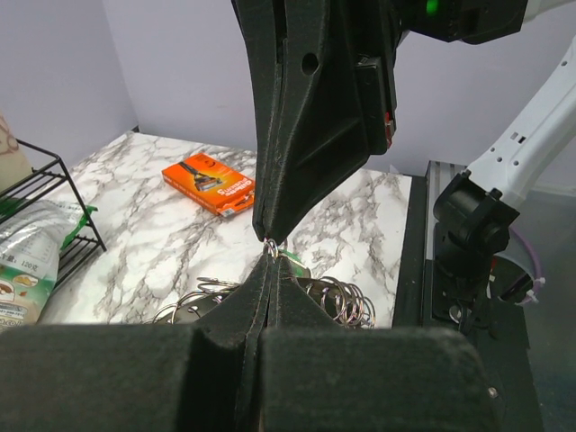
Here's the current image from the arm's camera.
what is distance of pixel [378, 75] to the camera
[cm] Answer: Close to 16 cm.
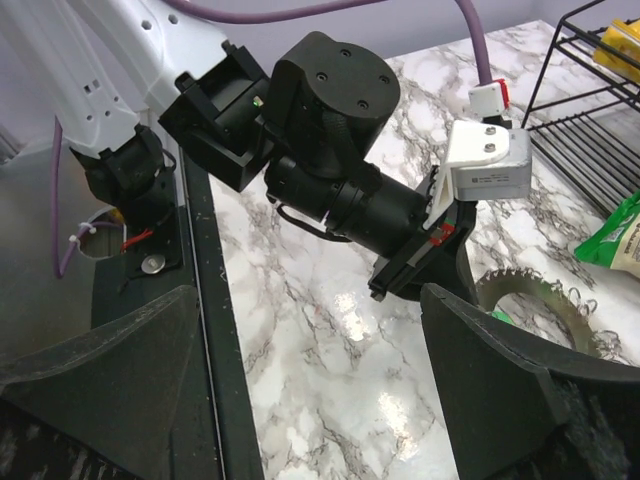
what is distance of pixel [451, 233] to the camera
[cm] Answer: Close to 26 cm.
